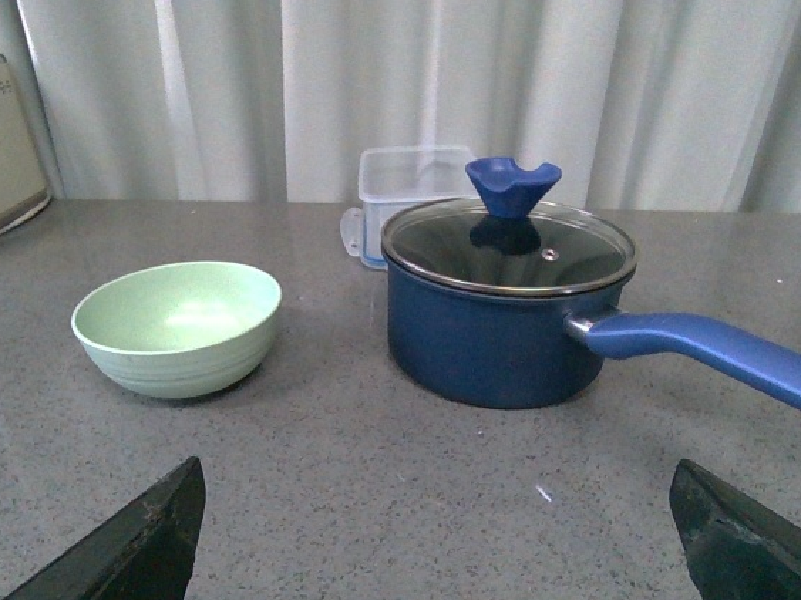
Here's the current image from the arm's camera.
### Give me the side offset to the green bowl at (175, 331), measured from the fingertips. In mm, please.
left 165

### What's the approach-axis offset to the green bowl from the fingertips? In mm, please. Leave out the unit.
303

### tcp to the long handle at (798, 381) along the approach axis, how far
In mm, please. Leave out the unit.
121

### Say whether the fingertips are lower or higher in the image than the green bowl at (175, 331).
lower

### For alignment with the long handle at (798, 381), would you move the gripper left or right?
right

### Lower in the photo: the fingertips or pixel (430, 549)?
pixel (430, 549)

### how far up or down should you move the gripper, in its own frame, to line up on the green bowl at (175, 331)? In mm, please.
down 137

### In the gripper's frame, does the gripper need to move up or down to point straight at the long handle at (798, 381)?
down

